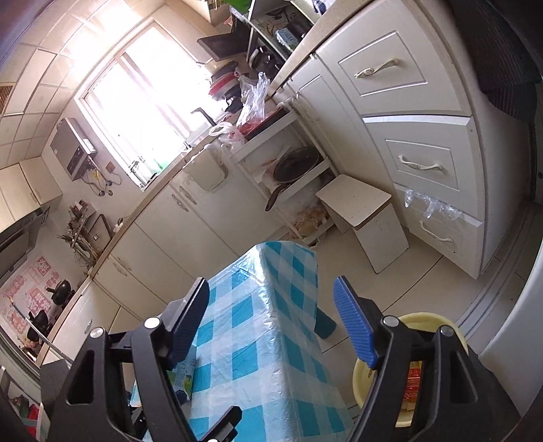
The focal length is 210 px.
<question>How much more remote from the camera is the surface at 191,217 than the surface at 405,102? Report lengths in inches. Leave out the unit.</question>
<answer>35.0</answer>
<question>Along the viewing direction, how far away is the surface at 171,138? Report lengths in inches. Leave out the unit.</question>
<answer>57.8</answer>
<question>Would you say the surface at 221,297 or the surface at 155,127 is farther from the camera?</question>
<answer>surface at 155,127</answer>
<question>Depth of the surface at 332,110 minus depth of the surface at 153,378? Report lengths in inches. Leave out the unit.</question>
<answer>20.6</answer>
<question>Please give distance of the surface at 171,138 from the surface at 153,378. Report lengths in inches. Leave out the unit.</question>
<answer>70.9</answer>
